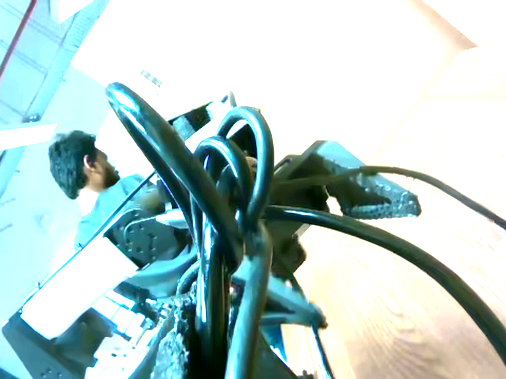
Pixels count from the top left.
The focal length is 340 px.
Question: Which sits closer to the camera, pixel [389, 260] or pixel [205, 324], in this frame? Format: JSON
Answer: {"value": "pixel [205, 324]"}

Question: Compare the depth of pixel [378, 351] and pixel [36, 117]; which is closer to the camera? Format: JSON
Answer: {"value": "pixel [378, 351]"}

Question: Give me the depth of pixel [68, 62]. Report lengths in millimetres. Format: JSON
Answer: {"value_mm": 3165}

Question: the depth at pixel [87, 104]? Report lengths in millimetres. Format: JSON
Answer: {"value_mm": 3249}

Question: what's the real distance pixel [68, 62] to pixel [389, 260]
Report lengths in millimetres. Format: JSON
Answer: {"value_mm": 3514}

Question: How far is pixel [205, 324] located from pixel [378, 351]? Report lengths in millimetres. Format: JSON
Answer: {"value_mm": 554}

